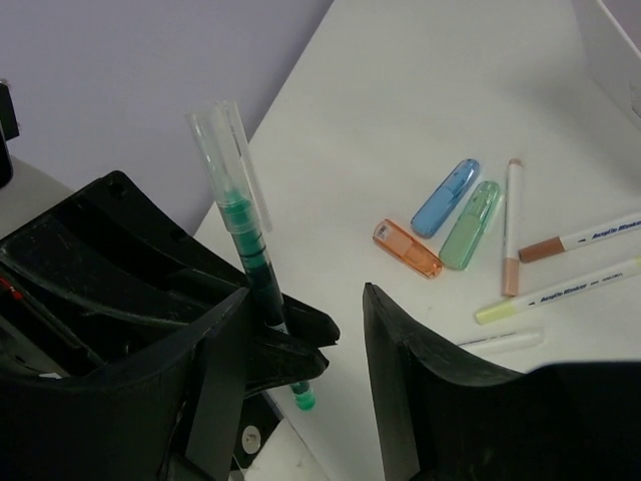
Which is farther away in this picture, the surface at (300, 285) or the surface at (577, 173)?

Between the surface at (300, 285) and the surface at (577, 173), the more distant from the lens is the surface at (300, 285).

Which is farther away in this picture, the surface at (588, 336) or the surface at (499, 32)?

Between the surface at (588, 336) and the surface at (499, 32), the more distant from the lens is the surface at (499, 32).

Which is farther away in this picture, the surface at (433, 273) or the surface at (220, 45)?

Between the surface at (433, 273) and the surface at (220, 45), the more distant from the lens is the surface at (220, 45).

